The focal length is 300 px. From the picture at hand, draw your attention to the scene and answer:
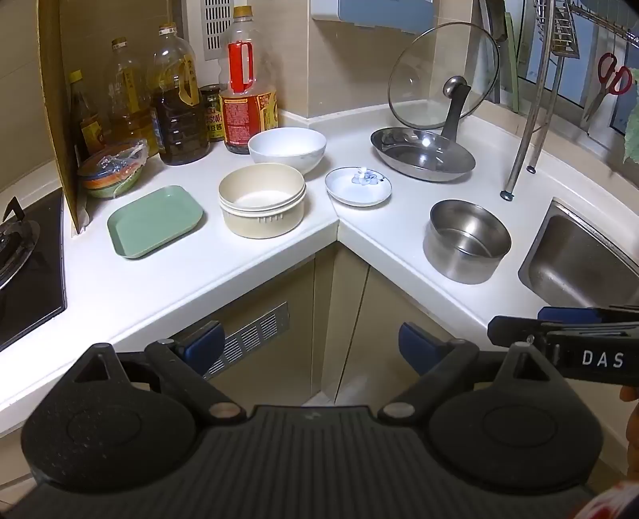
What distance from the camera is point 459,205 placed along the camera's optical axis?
370 millimetres

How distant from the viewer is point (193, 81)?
0.447 meters

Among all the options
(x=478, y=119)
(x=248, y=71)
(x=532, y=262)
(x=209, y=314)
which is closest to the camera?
(x=209, y=314)

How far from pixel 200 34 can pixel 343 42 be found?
0.312 meters

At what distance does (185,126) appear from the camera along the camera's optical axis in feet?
1.611

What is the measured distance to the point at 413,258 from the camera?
0.355m

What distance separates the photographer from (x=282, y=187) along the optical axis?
43.8 centimetres

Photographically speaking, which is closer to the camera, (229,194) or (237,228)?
(237,228)

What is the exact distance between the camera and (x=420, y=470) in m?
0.041

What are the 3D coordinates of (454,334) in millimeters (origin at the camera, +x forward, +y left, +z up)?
(318, -170, -97)

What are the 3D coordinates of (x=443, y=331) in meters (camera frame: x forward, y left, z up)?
(0.336, -0.162, -0.097)

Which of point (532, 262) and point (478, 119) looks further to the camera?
point (478, 119)

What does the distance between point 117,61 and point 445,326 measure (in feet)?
2.440

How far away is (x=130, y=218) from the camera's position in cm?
40.4

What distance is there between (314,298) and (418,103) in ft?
2.049

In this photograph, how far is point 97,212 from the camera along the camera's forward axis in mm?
425

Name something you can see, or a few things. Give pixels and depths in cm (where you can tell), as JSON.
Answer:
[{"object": "glass lid", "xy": [443, 75]}, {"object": "green rectangular plate", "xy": [155, 220], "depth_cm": 40.1}, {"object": "wrapped bowl", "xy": [111, 171], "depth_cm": 40.6}, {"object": "shallow steel pan", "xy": [422, 153], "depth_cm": 55.9}, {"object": "white ceramic bowl", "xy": [287, 150]}, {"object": "deep steel bowl", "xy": [466, 240], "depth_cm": 38.3}]

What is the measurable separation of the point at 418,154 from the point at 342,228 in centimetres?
27.9
